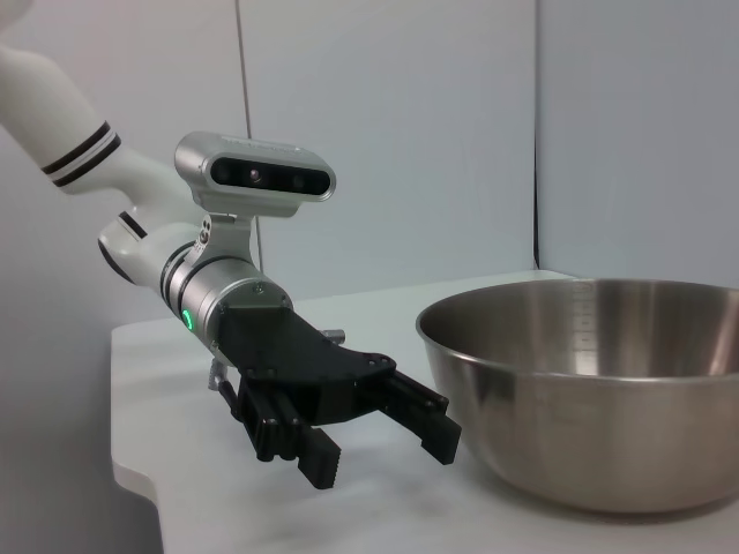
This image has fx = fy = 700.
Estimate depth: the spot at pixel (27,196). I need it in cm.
79.6 centimeters
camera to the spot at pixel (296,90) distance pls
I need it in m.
0.882 meters
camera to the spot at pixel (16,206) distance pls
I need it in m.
0.794 meters
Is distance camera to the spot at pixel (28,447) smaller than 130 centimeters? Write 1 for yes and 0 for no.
1
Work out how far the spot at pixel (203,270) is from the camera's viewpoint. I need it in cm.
47.1 centimeters
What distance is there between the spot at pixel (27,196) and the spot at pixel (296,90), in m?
0.338 meters
